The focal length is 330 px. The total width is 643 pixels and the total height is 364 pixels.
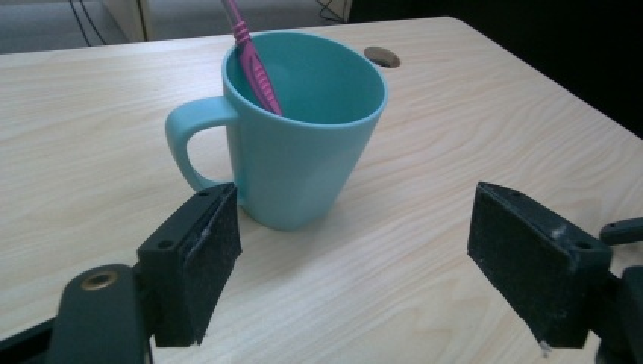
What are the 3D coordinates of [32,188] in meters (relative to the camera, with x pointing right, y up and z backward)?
(-0.181, -0.004, -0.205)

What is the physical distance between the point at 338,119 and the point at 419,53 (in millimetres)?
287

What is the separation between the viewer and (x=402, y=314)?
204 millimetres

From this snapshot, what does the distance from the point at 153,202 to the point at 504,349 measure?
0.243 metres

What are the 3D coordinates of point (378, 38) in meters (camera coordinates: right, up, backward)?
(0.078, 0.197, -0.451)

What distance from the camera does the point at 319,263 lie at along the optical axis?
0.700 ft

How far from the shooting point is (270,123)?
145 mm

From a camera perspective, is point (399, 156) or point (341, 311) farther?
point (399, 156)

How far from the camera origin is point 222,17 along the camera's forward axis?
165.6 cm

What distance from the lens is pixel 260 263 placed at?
0.671ft

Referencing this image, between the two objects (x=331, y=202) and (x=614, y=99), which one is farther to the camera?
(x=614, y=99)

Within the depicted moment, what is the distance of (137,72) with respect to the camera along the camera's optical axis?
0.976ft

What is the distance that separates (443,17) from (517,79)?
18.4cm

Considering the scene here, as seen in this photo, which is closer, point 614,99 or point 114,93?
point 114,93

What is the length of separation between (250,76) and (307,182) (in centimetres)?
6.5

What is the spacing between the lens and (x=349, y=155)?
0.172m

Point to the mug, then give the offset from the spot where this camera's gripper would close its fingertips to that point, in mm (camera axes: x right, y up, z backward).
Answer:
(304, 152), offset (-18, 22, -43)

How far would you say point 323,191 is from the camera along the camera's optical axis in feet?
0.642
